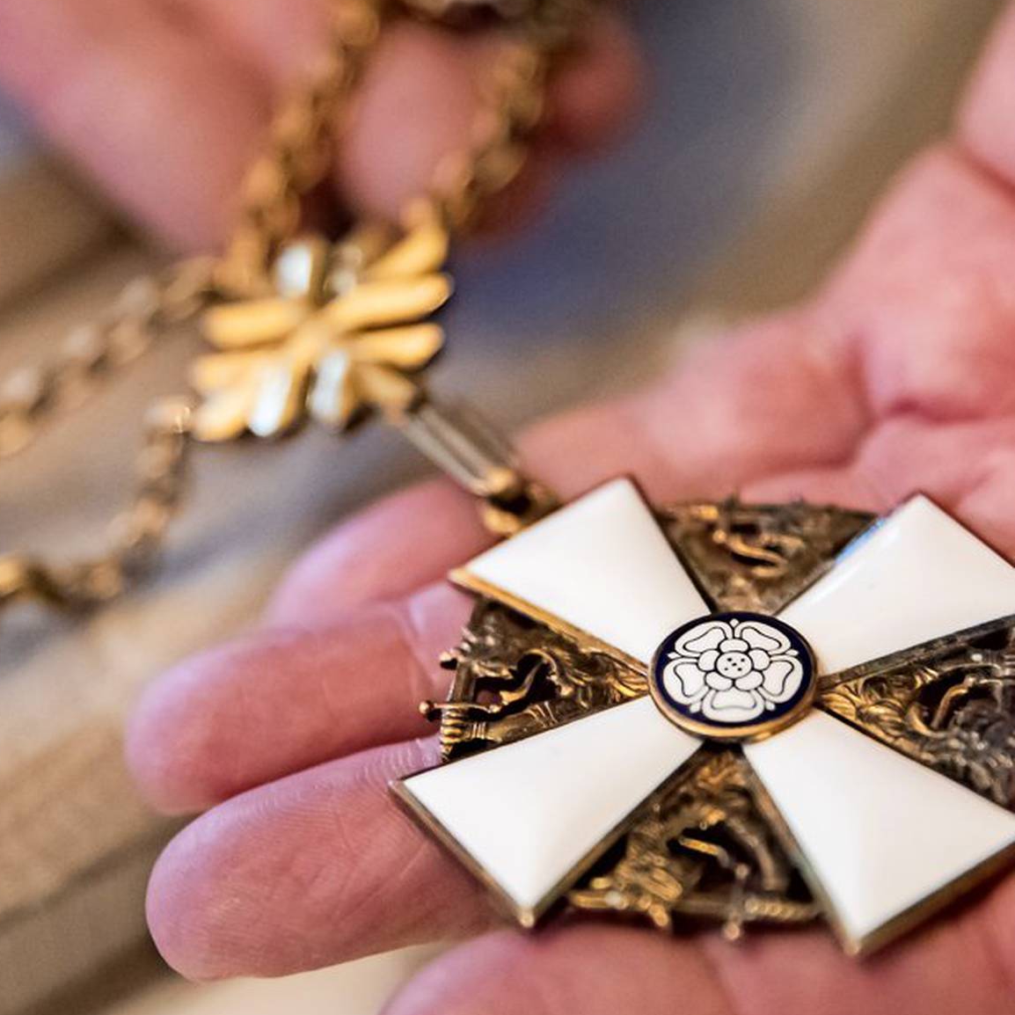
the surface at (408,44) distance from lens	13.1 inches
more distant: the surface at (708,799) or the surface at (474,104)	the surface at (474,104)
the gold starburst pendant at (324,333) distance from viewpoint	11.5 inches
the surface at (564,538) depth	10.0 inches
